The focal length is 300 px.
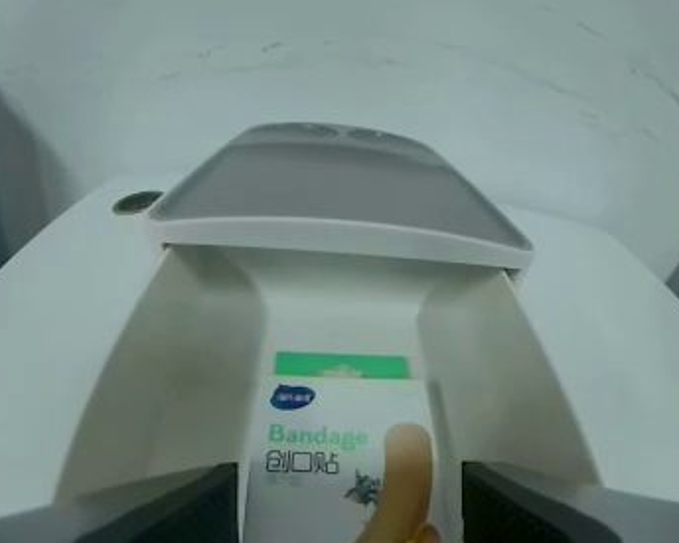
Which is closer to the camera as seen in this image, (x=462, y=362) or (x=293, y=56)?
(x=462, y=362)

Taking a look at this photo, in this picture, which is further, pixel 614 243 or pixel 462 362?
pixel 614 243

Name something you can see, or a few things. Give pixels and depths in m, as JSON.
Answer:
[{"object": "open box", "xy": [166, 358], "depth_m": 0.121}]

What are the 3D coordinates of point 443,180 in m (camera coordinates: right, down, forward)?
(0.076, -0.070, 0.216)

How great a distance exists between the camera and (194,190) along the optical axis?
6.16 inches

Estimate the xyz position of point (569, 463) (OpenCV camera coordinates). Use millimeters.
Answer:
(80, 64, 73)

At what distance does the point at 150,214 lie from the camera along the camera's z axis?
13.1cm

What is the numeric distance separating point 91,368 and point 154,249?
10.7 centimetres

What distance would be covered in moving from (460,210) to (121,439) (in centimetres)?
19.6

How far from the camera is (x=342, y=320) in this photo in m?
0.182

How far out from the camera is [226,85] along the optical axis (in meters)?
0.378

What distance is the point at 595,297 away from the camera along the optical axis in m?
0.274

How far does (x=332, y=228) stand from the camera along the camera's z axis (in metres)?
0.133

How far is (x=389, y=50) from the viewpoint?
1.178 ft

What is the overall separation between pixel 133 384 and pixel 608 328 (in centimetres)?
37.8

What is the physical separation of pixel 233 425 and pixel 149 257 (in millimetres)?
193

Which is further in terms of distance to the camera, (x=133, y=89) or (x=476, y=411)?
(x=133, y=89)

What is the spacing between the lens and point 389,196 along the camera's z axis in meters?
0.170
